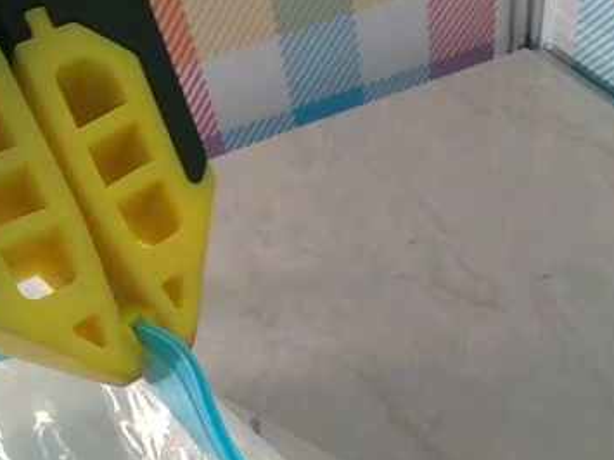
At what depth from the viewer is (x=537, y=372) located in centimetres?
45.6

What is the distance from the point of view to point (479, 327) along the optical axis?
1.625 ft

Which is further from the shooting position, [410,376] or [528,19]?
[528,19]

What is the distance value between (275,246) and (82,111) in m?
0.47

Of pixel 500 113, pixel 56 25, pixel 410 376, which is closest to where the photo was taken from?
pixel 56 25

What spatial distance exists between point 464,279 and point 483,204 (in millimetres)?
91

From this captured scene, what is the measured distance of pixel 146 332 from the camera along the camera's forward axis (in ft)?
0.41

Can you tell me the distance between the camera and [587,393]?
0.44m

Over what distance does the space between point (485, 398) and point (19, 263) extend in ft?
1.27

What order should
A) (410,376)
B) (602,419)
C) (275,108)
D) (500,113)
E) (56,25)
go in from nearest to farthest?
(56,25) < (602,419) < (410,376) < (500,113) < (275,108)

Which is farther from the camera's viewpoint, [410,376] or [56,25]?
[410,376]

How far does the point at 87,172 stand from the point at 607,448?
1.280 feet

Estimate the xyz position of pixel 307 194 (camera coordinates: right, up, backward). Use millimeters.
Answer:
(1, 32, -649)

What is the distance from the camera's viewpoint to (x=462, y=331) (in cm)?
49.5

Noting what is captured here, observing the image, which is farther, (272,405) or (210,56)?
(210,56)

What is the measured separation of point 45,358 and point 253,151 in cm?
60.7

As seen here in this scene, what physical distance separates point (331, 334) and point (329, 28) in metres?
0.38

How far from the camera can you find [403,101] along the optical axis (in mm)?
745

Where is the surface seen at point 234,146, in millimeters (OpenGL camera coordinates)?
(-83, 95, -798)

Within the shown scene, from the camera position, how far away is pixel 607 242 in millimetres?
538

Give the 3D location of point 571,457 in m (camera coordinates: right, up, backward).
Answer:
(0.165, -0.141, -0.405)

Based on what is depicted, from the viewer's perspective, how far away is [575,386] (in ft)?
1.45

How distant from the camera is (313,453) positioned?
0.44 meters
